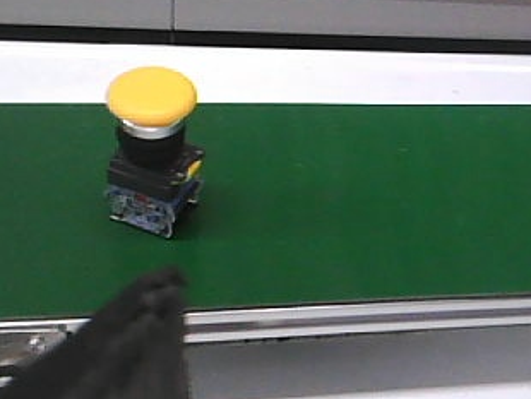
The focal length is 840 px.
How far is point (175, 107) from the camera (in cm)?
37.2
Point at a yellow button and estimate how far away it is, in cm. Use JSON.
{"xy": [151, 98], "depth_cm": 37.3}
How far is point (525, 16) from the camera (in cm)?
69.0
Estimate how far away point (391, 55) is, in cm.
67.4
